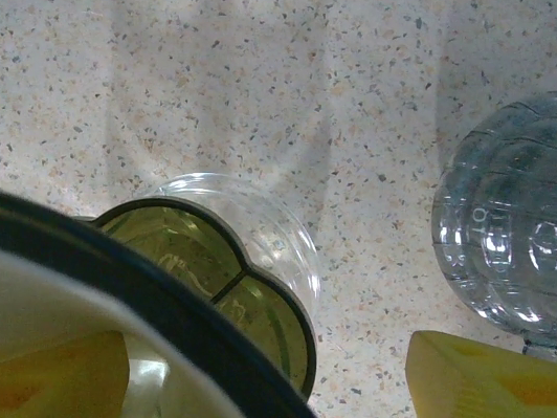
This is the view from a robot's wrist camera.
**Question:** At what distance from the camera does the surface at <539, 69> appear?
a. 40 centimeters
b. 19 centimeters
**Answer:** b. 19 centimeters

**Question:** What's the distance between the blue-tinted dripper near <515, 248> and the surface at <352, 279>?
a. 3 centimeters
b. 5 centimeters
c. 8 centimeters
d. 13 centimeters
**Answer:** c. 8 centimeters

**Question:** hey which is further back, the blue-tinted dripper near <515, 248> or the surface at <352, 279>
a. the surface at <352, 279>
b. the blue-tinted dripper near <515, 248>
**Answer:** a. the surface at <352, 279>

**Question:** What's the camera's distance to the surface at <442, 404>?
a. 13 centimeters
b. 22 centimeters
c. 8 centimeters
**Answer:** c. 8 centimeters

**Question:** I need the depth offset of the surface at <552, 348> relative to the surface at <131, 225>, please.
a. 21 centimeters
b. 34 centimeters
c. 13 centimeters
d. 8 centimeters
**Answer:** d. 8 centimeters

